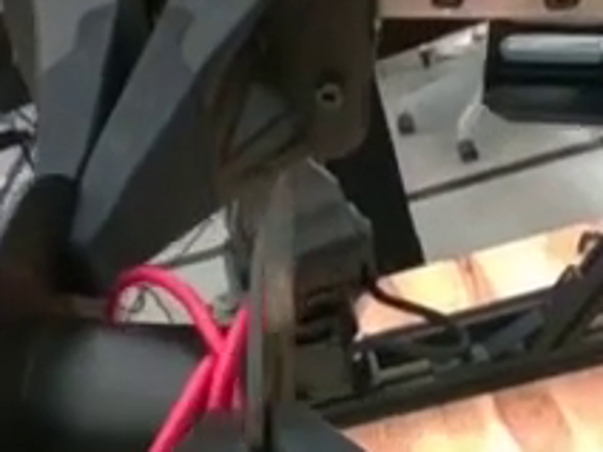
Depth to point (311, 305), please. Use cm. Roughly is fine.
58 centimetres.

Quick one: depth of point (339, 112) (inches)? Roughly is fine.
7 inches.

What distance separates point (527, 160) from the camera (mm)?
2671 millimetres.

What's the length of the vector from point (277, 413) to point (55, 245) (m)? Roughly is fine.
0.05 metres.

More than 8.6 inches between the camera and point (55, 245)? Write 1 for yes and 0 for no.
0

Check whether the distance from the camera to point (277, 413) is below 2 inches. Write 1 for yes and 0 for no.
0

